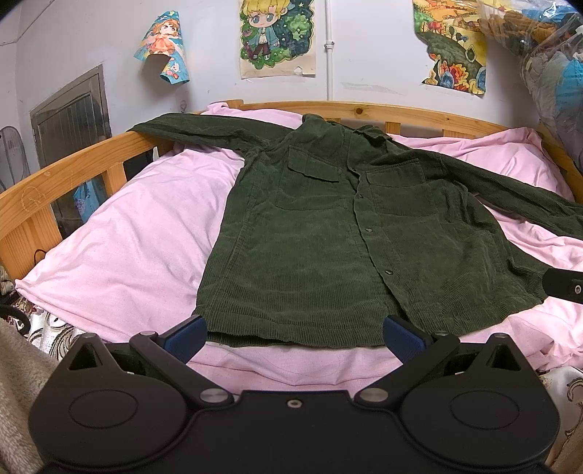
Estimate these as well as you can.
The extra depth of the point at column 283, row 222 over the pink sheet at column 128, row 237 is 0.173 metres.
